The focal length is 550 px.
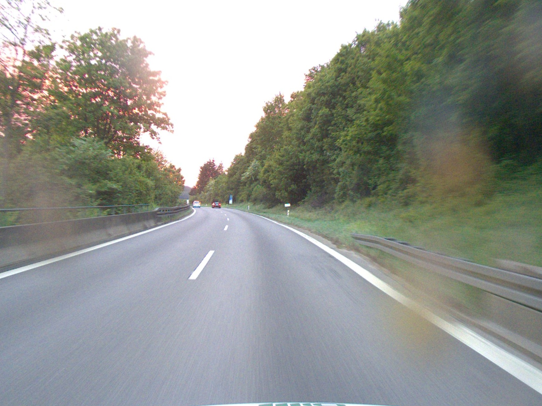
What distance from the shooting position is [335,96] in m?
57.5

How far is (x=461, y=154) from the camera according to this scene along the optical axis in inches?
918

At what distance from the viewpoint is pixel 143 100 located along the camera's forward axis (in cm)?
4311

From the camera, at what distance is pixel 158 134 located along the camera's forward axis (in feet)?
142

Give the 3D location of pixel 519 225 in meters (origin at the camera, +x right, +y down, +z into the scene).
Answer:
(7.44, 0.65, 16.45)

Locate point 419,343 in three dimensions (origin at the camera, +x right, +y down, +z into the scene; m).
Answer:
(1.69, 1.53, 6.29)

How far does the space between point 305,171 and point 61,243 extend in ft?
175

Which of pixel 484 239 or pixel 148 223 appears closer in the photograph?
pixel 484 239

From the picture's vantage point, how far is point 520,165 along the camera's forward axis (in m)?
24.5

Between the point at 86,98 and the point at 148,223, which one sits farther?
the point at 86,98

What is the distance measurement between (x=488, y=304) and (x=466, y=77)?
17321mm

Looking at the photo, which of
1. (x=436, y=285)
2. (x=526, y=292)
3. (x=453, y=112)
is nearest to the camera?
(x=526, y=292)

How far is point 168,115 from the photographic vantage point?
44235mm

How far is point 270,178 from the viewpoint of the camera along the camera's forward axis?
70.6 metres

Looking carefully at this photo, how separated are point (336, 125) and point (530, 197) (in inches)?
1412

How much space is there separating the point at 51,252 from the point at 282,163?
55836 millimetres

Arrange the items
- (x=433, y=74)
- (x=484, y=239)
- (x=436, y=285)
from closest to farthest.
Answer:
(x=436, y=285), (x=484, y=239), (x=433, y=74)

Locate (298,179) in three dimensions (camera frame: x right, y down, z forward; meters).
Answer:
(3.53, -2.96, 71.03)

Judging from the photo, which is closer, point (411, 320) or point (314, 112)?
point (411, 320)

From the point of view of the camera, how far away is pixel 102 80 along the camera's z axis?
134ft

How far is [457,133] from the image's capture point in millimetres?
25810

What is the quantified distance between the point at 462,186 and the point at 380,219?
4.69m

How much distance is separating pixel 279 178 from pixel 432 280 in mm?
59061
